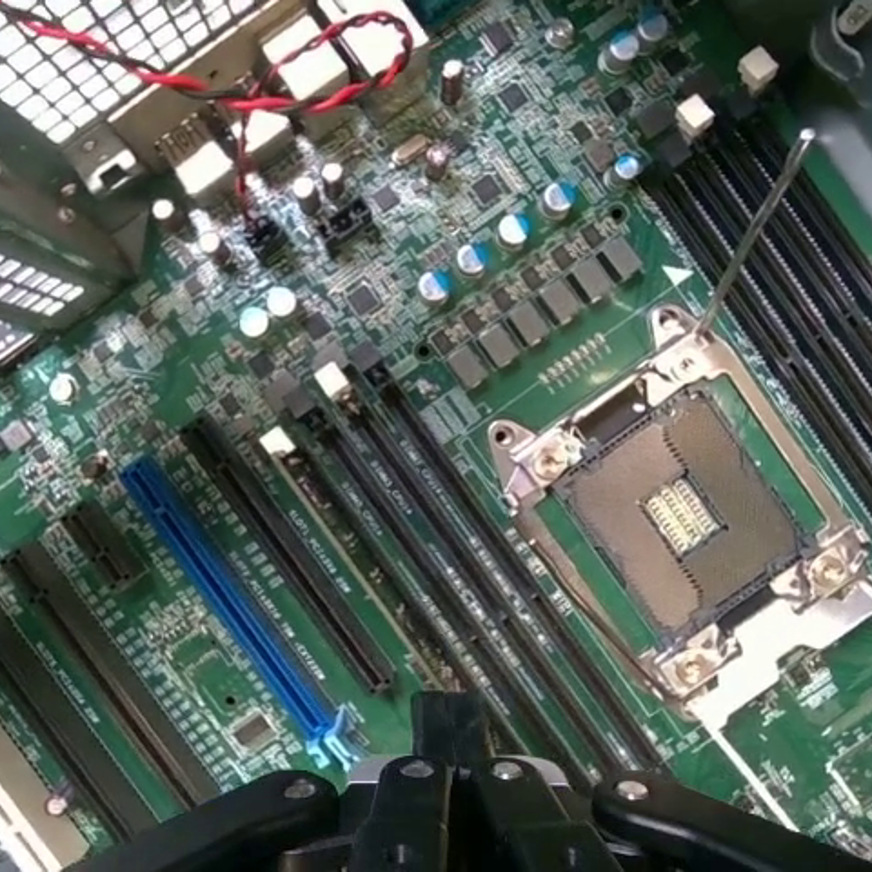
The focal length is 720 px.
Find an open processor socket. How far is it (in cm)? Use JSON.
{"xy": [683, 513], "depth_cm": 20.2}
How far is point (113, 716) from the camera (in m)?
0.20
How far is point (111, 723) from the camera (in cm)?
20.3
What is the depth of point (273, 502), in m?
0.20
